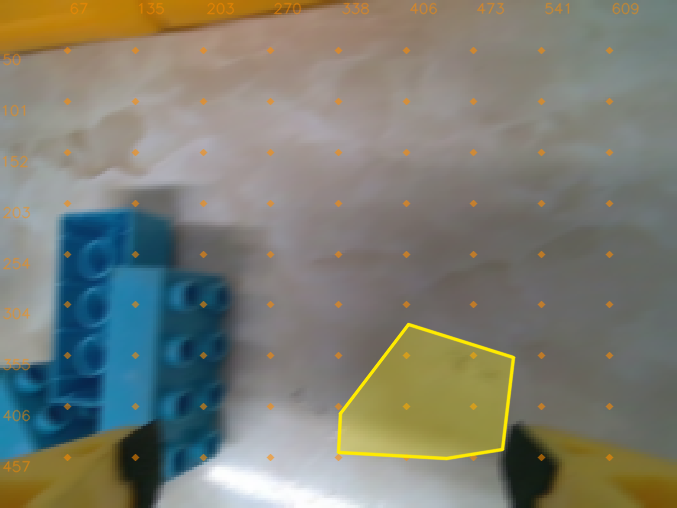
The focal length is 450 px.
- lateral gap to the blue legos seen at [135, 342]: 2 inches left.
